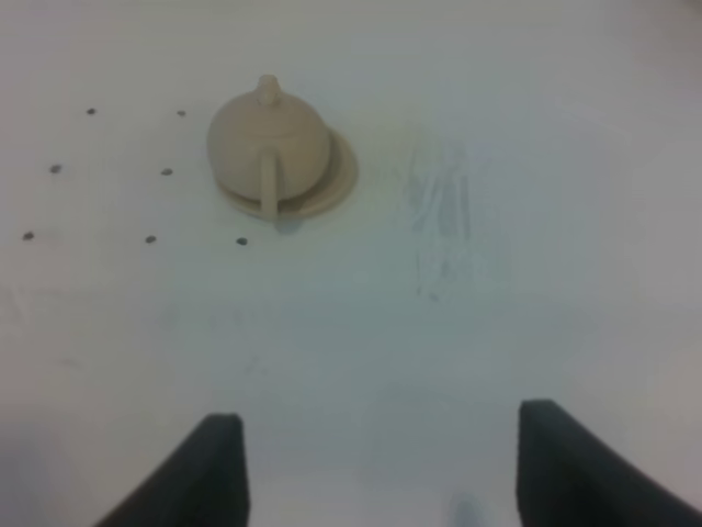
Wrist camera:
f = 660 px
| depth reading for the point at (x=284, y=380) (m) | 0.404 |
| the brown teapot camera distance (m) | 0.451 |
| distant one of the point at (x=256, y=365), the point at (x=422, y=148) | point at (x=422, y=148) |
